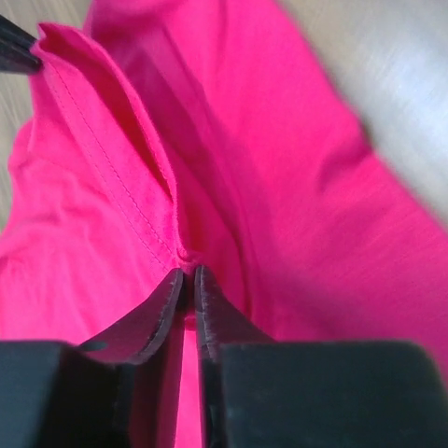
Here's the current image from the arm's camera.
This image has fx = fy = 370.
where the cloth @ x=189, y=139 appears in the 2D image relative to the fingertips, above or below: above
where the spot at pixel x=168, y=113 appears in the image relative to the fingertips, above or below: above
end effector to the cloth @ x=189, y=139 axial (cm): 7.6
